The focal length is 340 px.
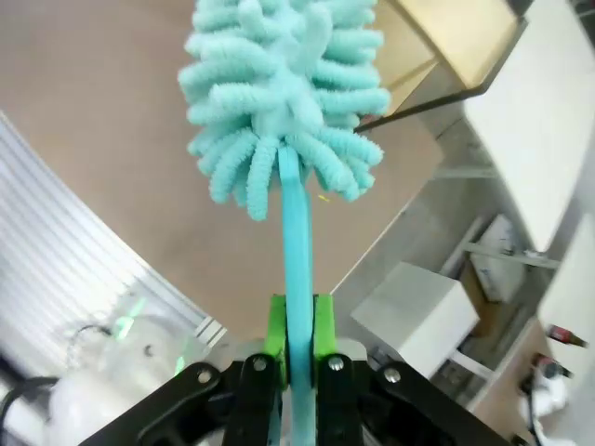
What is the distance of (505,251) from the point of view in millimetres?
1494

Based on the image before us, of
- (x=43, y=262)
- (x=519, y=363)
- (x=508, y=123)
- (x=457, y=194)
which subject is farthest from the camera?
(x=457, y=194)

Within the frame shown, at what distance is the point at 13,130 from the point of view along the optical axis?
0.544 meters

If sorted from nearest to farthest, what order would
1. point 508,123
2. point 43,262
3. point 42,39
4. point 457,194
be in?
point 42,39 → point 43,262 → point 508,123 → point 457,194

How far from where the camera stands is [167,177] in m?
0.547

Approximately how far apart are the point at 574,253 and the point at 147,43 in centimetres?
160.0

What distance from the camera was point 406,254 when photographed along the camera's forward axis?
1.734 metres

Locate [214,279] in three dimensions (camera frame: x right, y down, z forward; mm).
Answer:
(-150, 89, 591)

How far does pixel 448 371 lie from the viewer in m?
1.794

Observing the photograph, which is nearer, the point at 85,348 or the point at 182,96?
the point at 182,96

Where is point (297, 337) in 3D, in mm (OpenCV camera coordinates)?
(0, 39, 118)

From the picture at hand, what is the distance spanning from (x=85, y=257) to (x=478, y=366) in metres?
1.429

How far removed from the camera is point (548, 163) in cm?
85.5

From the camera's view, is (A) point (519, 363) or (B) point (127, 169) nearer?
(B) point (127, 169)

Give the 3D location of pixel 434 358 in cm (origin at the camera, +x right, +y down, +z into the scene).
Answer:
(60.3, 56.4, 131.8)

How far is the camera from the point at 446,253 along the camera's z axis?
1820mm

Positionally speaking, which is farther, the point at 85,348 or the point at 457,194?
the point at 457,194

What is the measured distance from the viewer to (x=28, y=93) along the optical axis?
444 mm

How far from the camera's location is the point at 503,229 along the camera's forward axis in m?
1.664

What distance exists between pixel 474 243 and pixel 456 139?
2.028ft

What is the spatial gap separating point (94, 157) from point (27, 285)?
0.384 meters

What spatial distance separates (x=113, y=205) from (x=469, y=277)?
1855 millimetres

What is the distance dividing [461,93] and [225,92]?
1.062 feet
